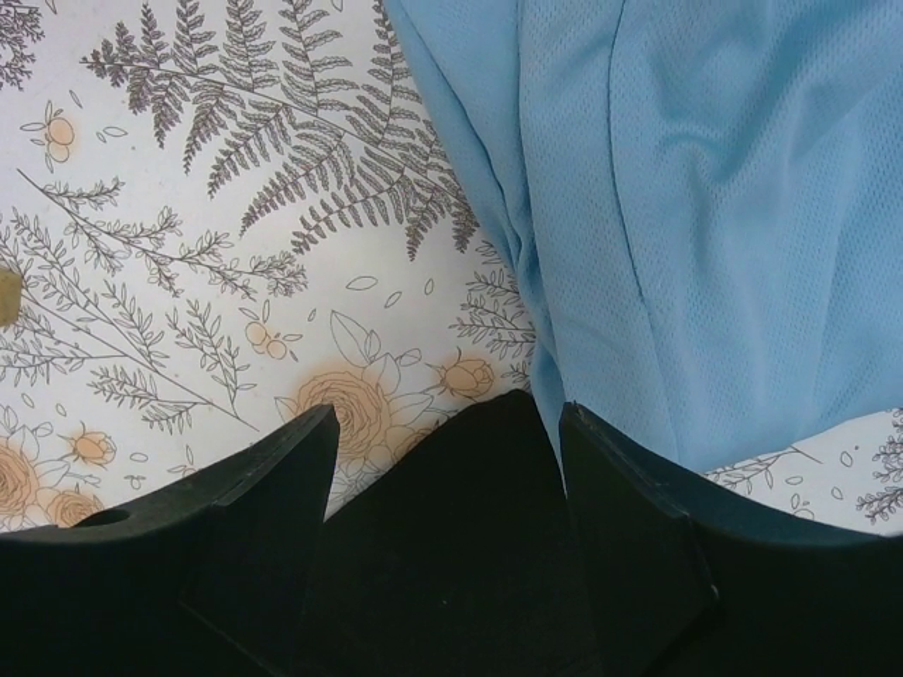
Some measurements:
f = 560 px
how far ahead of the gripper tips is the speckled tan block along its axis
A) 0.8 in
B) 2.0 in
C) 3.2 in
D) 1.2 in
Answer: C
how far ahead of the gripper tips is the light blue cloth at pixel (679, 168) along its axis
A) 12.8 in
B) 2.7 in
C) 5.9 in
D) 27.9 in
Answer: B
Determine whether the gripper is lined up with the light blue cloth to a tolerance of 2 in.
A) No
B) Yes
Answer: A
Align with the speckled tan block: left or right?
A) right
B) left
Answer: B
